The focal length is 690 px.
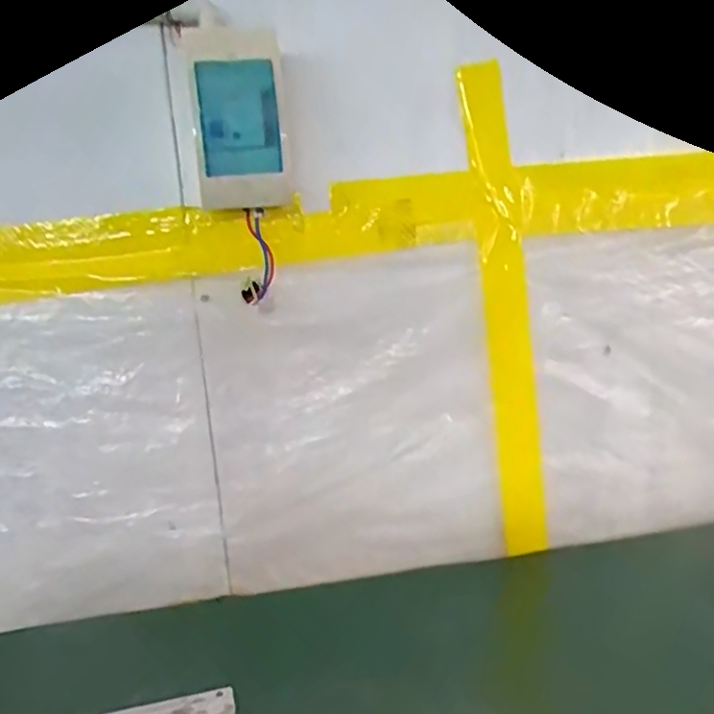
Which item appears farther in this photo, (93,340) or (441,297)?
(441,297)

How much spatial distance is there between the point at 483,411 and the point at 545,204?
0.688 feet

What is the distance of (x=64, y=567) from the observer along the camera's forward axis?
2.053ft

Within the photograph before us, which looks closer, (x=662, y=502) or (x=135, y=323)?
(x=135, y=323)

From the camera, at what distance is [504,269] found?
658 millimetres

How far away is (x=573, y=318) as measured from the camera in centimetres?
68.9

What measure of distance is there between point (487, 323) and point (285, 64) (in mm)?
302

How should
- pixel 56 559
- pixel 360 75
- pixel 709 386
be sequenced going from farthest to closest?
pixel 709 386 > pixel 56 559 > pixel 360 75

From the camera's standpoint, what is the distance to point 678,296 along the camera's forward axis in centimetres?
69.5

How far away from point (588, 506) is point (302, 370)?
0.348 metres

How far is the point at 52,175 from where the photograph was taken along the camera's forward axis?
430 millimetres

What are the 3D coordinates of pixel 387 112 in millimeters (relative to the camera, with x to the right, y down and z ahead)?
(26, -210, 590)

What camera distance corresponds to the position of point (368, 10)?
538 millimetres

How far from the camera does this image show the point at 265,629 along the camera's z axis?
62.2cm

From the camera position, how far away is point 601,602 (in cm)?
68.3

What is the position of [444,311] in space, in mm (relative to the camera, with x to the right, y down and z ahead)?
(84, -43, 654)

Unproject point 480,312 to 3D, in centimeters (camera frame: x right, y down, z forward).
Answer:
(12.0, -4.3, 66.5)

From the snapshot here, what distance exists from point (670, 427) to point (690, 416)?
2.4cm

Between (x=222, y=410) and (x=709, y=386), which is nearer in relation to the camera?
(x=222, y=410)

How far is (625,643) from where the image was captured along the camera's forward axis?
67.9 cm

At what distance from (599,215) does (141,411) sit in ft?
1.551

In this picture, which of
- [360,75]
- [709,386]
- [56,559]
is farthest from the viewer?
[709,386]

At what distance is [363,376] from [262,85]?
26.8 cm
